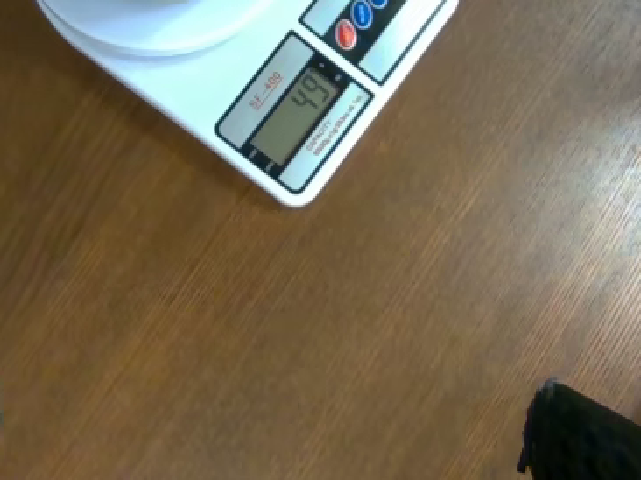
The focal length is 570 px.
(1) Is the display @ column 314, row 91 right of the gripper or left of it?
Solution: right
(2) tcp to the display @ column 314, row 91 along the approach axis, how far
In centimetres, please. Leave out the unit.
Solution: 22.2
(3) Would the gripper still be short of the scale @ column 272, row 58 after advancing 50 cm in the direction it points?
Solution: No
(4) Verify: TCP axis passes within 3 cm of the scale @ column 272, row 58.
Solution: Yes
